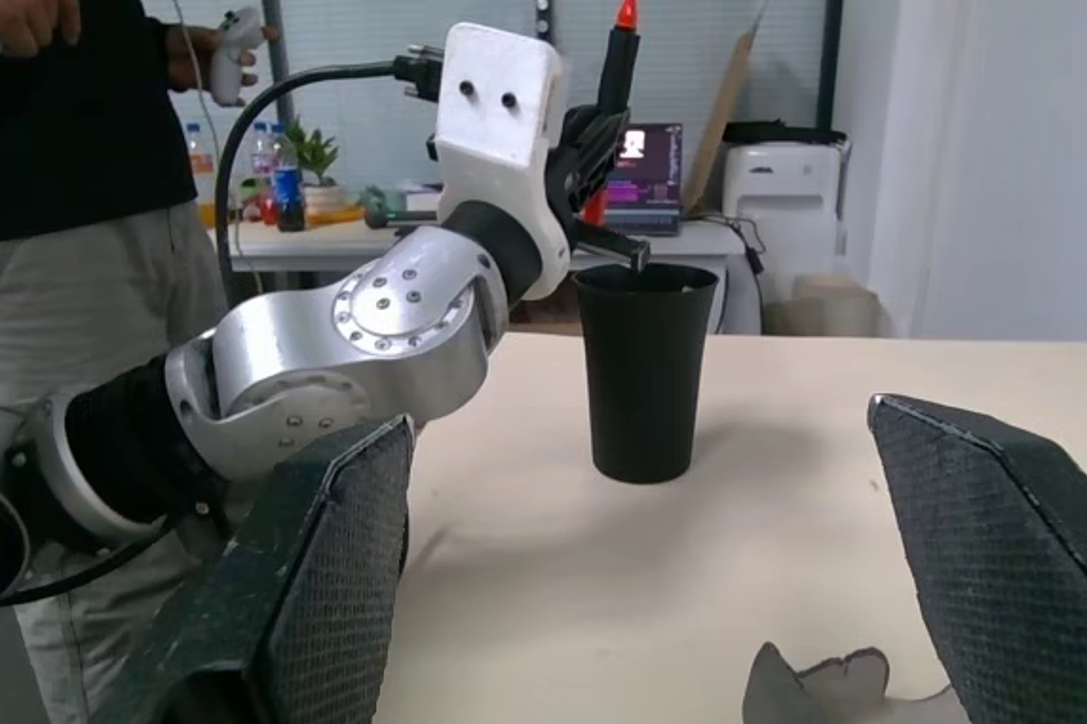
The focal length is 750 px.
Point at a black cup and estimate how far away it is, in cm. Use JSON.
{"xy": [656, 449], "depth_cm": 42.3}
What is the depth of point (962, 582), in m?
0.08
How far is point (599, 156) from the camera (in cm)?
36.6
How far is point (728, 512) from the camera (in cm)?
39.9
